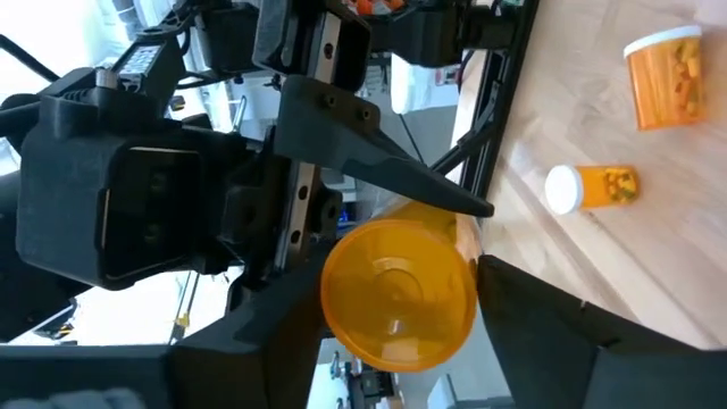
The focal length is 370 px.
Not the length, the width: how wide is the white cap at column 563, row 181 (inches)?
1.4 in.
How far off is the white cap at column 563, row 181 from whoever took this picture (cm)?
33.3 cm.
